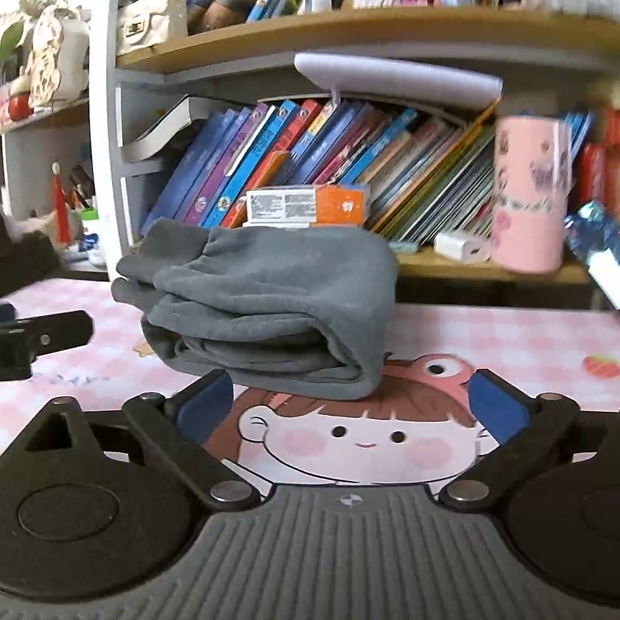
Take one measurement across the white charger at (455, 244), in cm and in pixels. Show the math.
Actual size ≈ 6.8 cm
Edge pixels: (434, 237), (490, 256)
Size in the image = √((490 - 434)² + (256 - 237)²) = 59 px
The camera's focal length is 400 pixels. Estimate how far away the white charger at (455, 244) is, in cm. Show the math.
Depth = focal length · actual size / size in the image = 400 · 6.8 / 59 = 46.1 cm
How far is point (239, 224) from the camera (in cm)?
54.4
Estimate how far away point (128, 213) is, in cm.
53.4
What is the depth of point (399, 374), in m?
0.30
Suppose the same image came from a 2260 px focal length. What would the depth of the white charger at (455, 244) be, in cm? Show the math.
Depth = focal length · actual size / size in the image = 2260 · 6.8 / 59 = 260.5 cm
